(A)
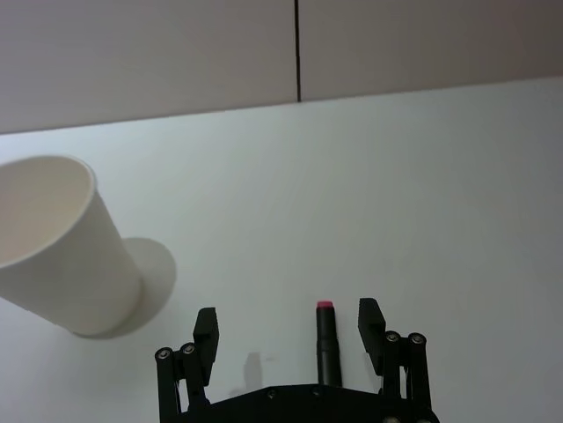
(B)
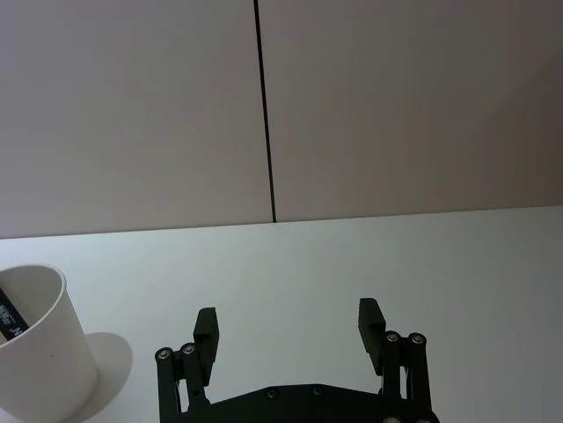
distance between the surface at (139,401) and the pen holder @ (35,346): 10.7 cm
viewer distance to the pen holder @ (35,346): 23.9 cm
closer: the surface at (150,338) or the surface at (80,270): The surface at (150,338)
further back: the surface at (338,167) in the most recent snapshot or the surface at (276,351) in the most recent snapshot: The surface at (338,167) in the most recent snapshot
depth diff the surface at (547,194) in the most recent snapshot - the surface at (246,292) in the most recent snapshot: 7.7 cm
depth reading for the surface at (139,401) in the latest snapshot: 30.2 cm
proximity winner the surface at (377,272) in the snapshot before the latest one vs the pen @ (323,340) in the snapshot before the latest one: The pen @ (323,340) in the snapshot before the latest one
